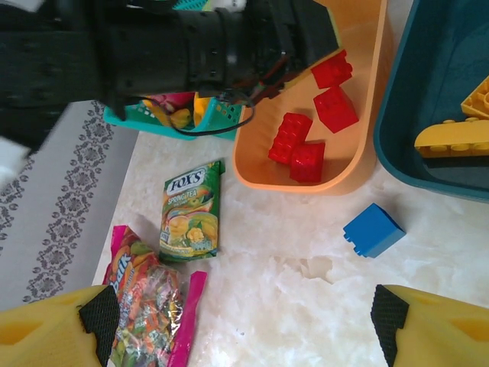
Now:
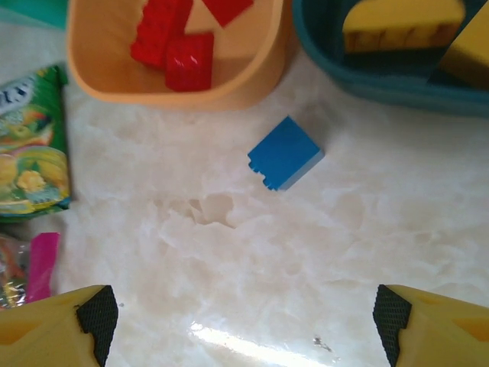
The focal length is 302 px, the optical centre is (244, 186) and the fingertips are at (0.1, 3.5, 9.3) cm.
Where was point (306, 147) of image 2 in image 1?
[387, 225]
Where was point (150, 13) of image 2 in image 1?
[283, 130]
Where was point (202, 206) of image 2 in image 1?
[308, 264]
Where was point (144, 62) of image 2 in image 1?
[276, 161]
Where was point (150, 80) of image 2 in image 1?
[279, 173]
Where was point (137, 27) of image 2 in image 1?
[274, 139]
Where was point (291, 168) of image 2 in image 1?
[375, 240]
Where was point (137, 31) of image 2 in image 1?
[273, 142]
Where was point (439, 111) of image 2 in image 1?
out of view
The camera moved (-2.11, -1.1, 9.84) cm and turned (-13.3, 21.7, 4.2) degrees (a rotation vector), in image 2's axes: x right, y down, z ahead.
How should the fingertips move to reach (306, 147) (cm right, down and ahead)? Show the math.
In image 1: (387, 225)
Lens distortion: small
With the camera's turn undone = (387, 225) rotated by (13.3, -21.7, -4.2) degrees = (263, 148)
Parallax in x = 263 − 306 = -43 px
Pixels from centre = 263 − 244 = 19 px
Depth = (focal length × move right − pixels from centre × move ahead) ÷ parallax = (302 × (-2.11) − 19 × 9.84) ÷ (-43) = (-637.22 − 186.96) ÷ (-43) = -824.18 ÷ (-43) = 19.2 cm
Right of the camera = (x − centre x) × depth ÷ focal length = (306 − 244) × 19.2 ÷ 302 = 3.9 cm
Down from the camera = (y − centre y) × depth ÷ focal length = (147 − 186) × 19.2 ÷ 302 = -2.5 cm
Offset = (right, down, depth) − fingertips = (3.9, -2.5, 19.2) − (0.1, 3.5, 9.3) = (3.8, -6.0, 9.9) cm
Between the fingers? no
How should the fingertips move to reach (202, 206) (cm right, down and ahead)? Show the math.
In image 1: (308, 264)
Lens distortion: small
With the camera's turn undone = (308, 264) rotated by (13.3, -21.7, -4.2) degrees = (194, 191)
Parallax in y = 191 − 206 = -15 px
Pixels from centre = 191 − 186 = 5 px
Depth = (focal length × move down − pixels from centre × move ahead) ÷ parallax = (302 × (-1.1) − 5 × 9.84) ÷ (-15) = (-332.2 − 49.2) ÷ (-15) = -381.4 ÷ (-15) = 25.4 cm
Right of the camera = (x − centre x) × depth ÷ focal length = (202 − 244) × 25.4 ÷ 302 = -3.5 cm
Down from the camera = (y − centre y) × depth ÷ focal length = (206 − 186) × 25.4 ÷ 302 = 1.7 cm
Offset = (right, down, depth) − fingertips = (-3.5, 1.7, 25.4) − (0.1, 3.5, 9.3) = (-3.6, -1.8, 16.1) cm
Between the fingers? no
